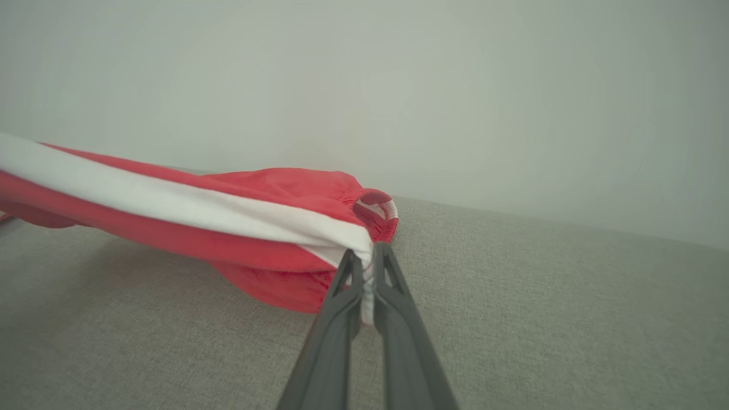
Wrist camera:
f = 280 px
Looking at this photo, is point (201, 132) farther from the camera than point (194, 65)? Yes
Let me know the depth of point (350, 144). 511 mm
Please report how much more distance separates the camera from point (169, 13) than from point (469, 66). 79 mm
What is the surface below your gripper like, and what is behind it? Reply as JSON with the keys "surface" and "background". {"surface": "flat, grey, fabric-like", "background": "plain pale wall"}
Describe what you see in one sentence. My gripper is pinching a red piece of fabric with a white stripe, which stretches off to the left over a grey surface with a pale wall behind.
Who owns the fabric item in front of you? I can't tell who owns it from this photo.
Estimate the camera's range to the pale wall located at (364, 86). 450 mm
